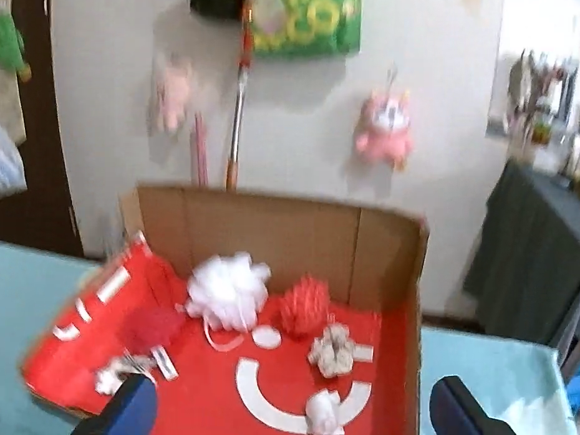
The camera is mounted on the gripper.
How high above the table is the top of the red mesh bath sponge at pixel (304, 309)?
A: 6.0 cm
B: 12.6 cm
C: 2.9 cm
A
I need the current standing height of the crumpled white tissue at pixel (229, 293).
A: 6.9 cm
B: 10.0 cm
A
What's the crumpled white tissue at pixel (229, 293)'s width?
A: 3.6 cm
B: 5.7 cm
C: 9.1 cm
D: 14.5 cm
C
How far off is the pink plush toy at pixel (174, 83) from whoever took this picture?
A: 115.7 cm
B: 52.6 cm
A
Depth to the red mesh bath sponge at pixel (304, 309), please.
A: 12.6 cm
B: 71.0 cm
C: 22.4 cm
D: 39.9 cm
D
